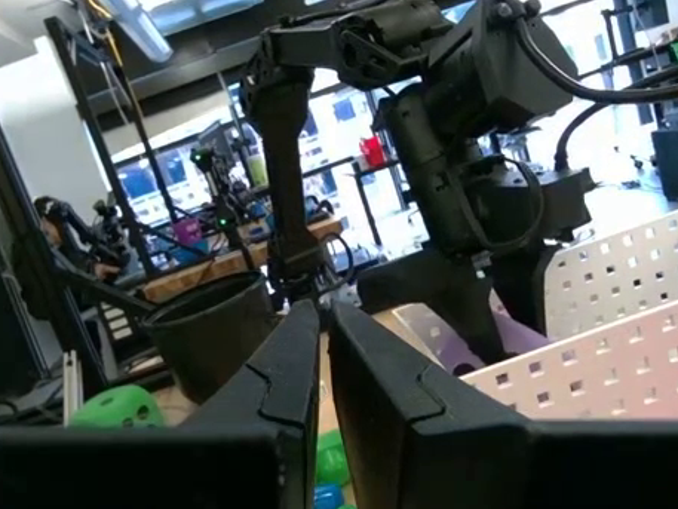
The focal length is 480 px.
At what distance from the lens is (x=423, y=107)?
0.340 metres

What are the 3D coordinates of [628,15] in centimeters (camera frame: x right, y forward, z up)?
(217.8, 387.1, 181.2)

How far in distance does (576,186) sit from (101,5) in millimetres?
3881

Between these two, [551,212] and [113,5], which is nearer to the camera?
[551,212]

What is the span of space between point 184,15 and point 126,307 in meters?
3.847

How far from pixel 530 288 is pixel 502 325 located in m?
0.034

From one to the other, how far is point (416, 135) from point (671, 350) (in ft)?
0.656

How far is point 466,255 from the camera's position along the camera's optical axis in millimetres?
340

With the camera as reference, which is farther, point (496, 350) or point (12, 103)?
point (12, 103)

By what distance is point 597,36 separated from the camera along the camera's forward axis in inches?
162.49

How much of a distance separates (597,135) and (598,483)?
15.780ft

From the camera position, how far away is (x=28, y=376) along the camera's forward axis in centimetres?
303.2

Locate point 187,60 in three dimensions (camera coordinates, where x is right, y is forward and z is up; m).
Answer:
(-1.305, 4.028, 1.675)

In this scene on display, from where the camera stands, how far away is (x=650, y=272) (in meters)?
0.445

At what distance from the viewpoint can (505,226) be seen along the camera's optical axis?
1.098 ft

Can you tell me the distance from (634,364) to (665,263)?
194mm

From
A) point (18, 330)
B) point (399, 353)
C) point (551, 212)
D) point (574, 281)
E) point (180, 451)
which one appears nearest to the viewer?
point (180, 451)

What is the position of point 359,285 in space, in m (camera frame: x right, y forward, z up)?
(0.013, 0.338, -0.021)

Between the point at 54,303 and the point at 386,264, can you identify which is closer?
the point at 386,264

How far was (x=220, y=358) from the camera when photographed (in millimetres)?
592

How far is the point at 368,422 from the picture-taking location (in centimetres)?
7.7

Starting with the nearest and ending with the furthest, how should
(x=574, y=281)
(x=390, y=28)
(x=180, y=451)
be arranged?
(x=180, y=451), (x=390, y=28), (x=574, y=281)

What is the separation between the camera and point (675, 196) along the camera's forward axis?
3.406 meters
